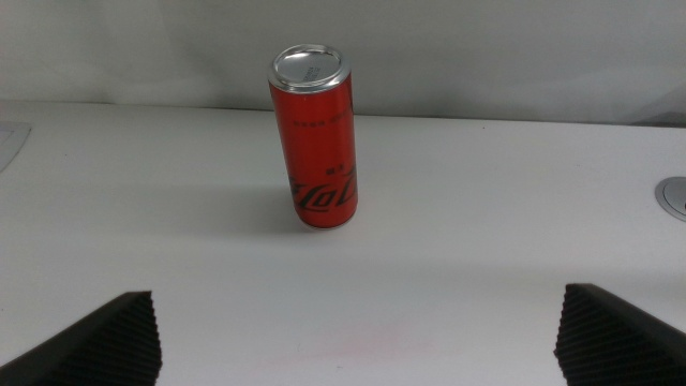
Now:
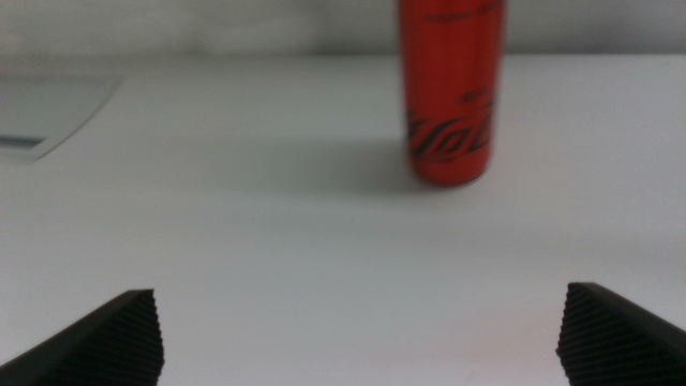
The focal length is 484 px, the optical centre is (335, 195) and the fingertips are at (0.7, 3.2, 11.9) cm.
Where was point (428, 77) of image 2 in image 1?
[302, 158]
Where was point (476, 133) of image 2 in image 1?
[341, 193]
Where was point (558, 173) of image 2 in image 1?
[404, 217]
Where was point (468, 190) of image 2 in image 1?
[341, 230]
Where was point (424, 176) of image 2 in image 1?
[307, 222]
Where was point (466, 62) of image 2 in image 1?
[328, 150]
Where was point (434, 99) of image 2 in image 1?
[308, 172]
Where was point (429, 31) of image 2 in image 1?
[299, 131]
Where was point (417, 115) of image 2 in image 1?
[297, 181]
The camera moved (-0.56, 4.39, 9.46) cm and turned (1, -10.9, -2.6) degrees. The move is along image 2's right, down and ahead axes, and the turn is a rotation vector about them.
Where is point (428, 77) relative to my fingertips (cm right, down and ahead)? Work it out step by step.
In image 1: (302, 158)
Lens distortion: small
Corrected for the turn = (302, 158) rotated by (-1, 10.9, 2.6) degrees = (396, 167)
Shift in y = 167 - 77 = 90 px
Pixels from centre = 167 - 195 = -28 px
Depth = (focal length × move down - pixels from centre × move ahead) / shift = (484 × 4.39 - (-28) × 9.46) / 90 = (2124.76 - (-264.88)) / 90 = 2389.64 / 90 = 26.6 cm
Right of the camera = (x - centre x) × depth / focal length = (428 - 335) × 26.6 / 484 = 5.1 cm
Down from the camera = (y - centre y) × depth / focal length = (77 - 195) × 26.6 / 484 = -6.5 cm
From the fingertips = (right, down, depth) - fingertips = (5.1, -6.5, 26.6) - (0.7, 3.2, 11.9) = (4.4, -9.7, 14.7) cm
Between the fingers? no
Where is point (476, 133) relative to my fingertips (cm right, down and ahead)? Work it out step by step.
In image 1: (341, 193)
Lens distortion: small
Corrected for the turn = (341, 193) rotated by (-1, 10.9, 2.6) degrees = (434, 204)
Shift in y = 204 - 133 = 71 px
Pixels from centre = 204 - 195 = 9 px
Depth = (focal length × move down - pixels from centre × move ahead) / shift = (484 × 4.39 - 9 × 9.46) / 71 = (2124.76 - 85.14) / 71 = 2039.62 / 71 = 28.7 cm
Right of the camera = (x - centre x) × depth / focal length = (476 - 335) × 28.7 / 484 = 8.4 cm
Down from the camera = (y - centre y) × depth / focal length = (133 - 195) × 28.7 / 484 = -3.7 cm
From the fingertips = (right, down, depth) - fingertips = (8.4, -3.7, 28.7) - (0.7, 3.2, 11.9) = (7.7, -6.9, 16.8) cm
Between the fingers? no
